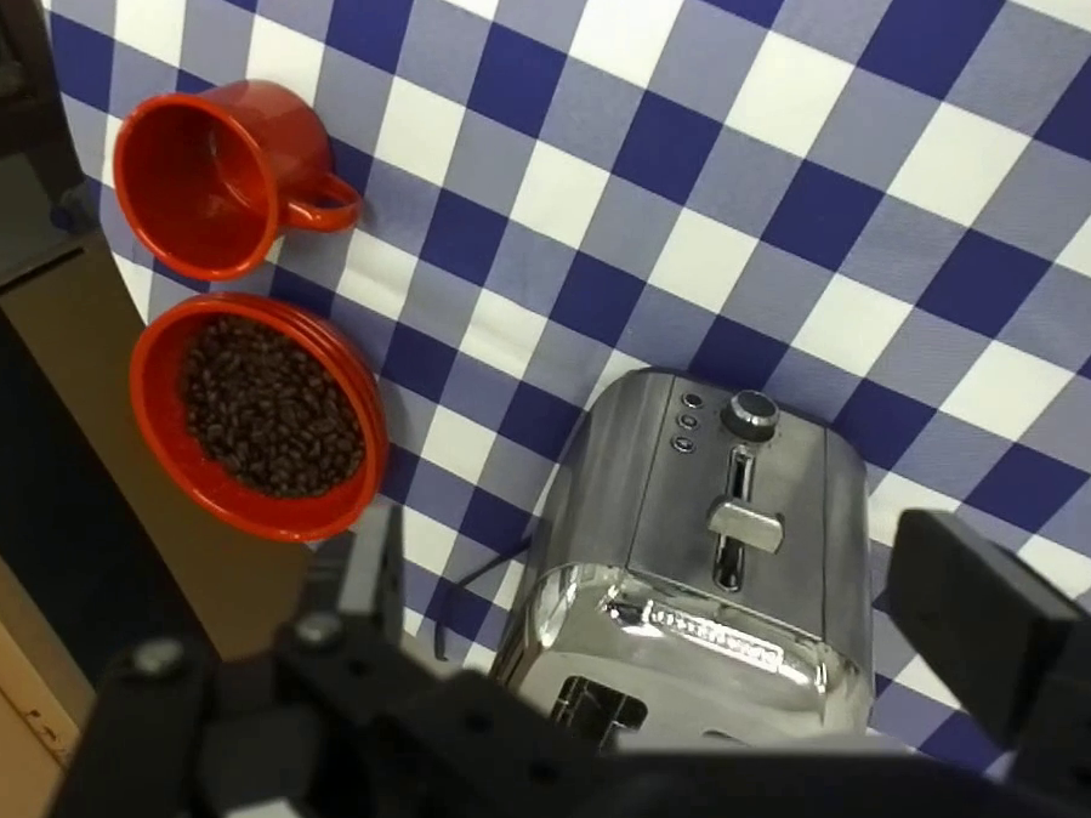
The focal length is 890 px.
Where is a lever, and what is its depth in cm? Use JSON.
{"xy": [748, 524], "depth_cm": 36.2}
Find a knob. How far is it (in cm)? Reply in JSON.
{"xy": [749, 416], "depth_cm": 43.2}
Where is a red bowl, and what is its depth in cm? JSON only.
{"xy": [250, 510], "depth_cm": 56.3}
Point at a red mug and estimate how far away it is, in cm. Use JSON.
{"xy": [220, 182], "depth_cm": 50.2}
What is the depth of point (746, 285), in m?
0.454
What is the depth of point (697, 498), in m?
0.401
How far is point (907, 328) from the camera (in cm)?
43.8
